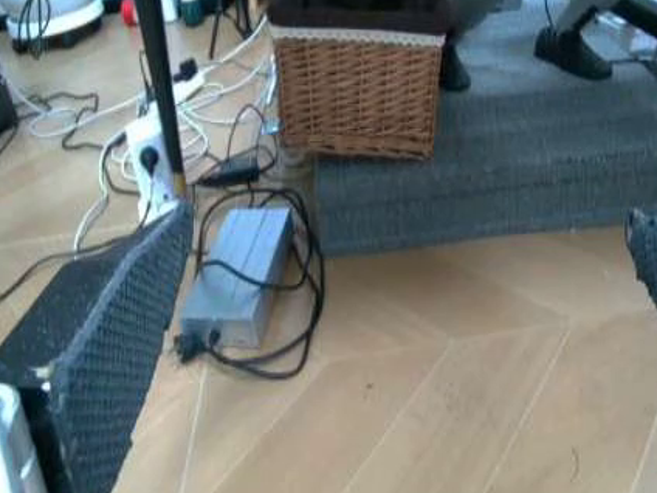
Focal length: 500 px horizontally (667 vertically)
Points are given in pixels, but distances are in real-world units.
The segment joining point [45, 487] and point [211, 329] has a length of 79.4cm.
The nearer to the camera, of point [591, 81] and point [327, 355], is point [327, 355].
A string stretched from point [584, 56] to point [403, 461] would measure 87.5cm.
Point [103, 182] sits 130.5cm from the camera.
The distance from the camera to point [403, 461] is 67.7cm.
